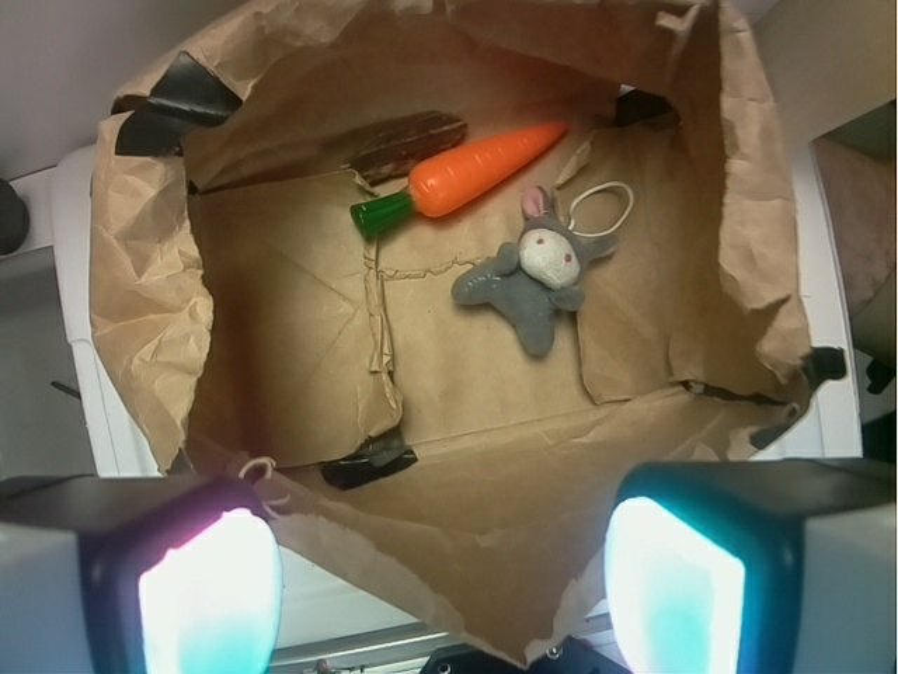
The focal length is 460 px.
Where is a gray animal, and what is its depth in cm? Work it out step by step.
Pixel: (531, 280)
Endpoints: (501, 245), (582, 302)
Span in the image = sqrt((582 - 501)^2 + (302 - 245)^2) = 99 px
Real span: about 4.8 cm
Distance from the camera = focal length * real span / span in the image = 460 * 4.8 / 99 = 22.3 cm
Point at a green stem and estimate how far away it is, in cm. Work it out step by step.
Pixel: (382, 214)
Endpoints: (357, 224), (410, 198)
Span in the image = sqrt((410 - 357)^2 + (224 - 198)^2) = 59 px
Real span: about 3.0 cm
Distance from the camera = focal length * real span / span in the image = 460 * 3.0 / 59 = 23.4 cm
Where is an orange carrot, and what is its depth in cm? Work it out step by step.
Pixel: (451, 179)
Endpoints: (448, 150), (473, 197)
Span in the image = sqrt((473 - 448)^2 + (197 - 150)^2) = 53 px
Real span: about 2.6 cm
Distance from the camera = focal length * real span / span in the image = 460 * 2.6 / 53 = 22.6 cm
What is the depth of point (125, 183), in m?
0.134
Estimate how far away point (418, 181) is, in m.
0.229
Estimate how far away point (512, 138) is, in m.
0.237
